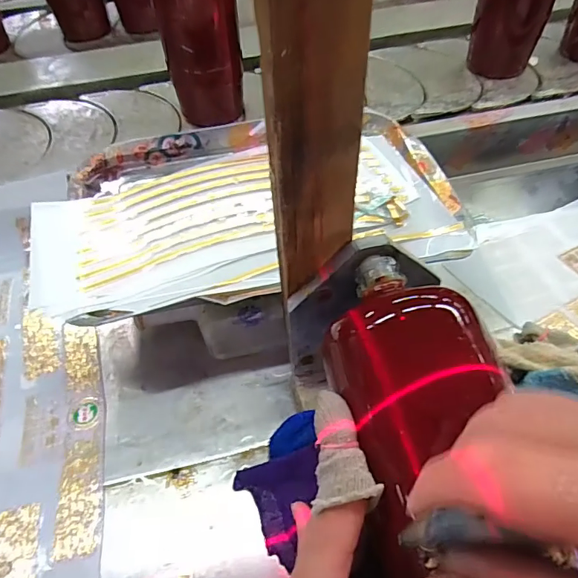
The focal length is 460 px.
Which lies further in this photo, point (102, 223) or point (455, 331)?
point (102, 223)

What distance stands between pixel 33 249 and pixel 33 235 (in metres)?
0.014

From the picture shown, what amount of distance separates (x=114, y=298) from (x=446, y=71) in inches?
20.31

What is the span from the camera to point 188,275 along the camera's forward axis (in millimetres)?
342

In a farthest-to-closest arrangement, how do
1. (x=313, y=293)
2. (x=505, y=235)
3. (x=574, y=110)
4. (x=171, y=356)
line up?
(x=574, y=110), (x=505, y=235), (x=171, y=356), (x=313, y=293)

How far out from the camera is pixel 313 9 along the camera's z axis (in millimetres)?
162

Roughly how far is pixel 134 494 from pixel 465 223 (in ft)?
0.988

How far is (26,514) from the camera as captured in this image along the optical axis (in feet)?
0.950

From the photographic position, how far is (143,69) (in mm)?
617

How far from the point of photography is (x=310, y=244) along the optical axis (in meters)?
0.250

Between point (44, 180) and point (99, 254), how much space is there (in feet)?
0.634

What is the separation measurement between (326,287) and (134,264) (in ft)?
0.524

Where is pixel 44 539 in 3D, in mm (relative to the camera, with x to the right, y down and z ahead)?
(-150, 154, 280)

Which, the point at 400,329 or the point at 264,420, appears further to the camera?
the point at 264,420

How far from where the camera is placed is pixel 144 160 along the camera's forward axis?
41.9 cm

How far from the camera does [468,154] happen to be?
51.6 cm

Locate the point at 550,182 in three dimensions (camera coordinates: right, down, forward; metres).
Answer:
(0.284, -0.116, 0.496)

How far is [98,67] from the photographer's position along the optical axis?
61.5 centimetres

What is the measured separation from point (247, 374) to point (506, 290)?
23.1 cm

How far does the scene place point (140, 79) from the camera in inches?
24.08

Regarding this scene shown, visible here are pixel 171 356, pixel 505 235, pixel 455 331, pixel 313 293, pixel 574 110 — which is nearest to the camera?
pixel 455 331

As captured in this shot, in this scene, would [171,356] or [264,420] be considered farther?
[171,356]

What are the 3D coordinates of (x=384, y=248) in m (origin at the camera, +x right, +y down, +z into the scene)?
(0.053, -0.022, 0.254)
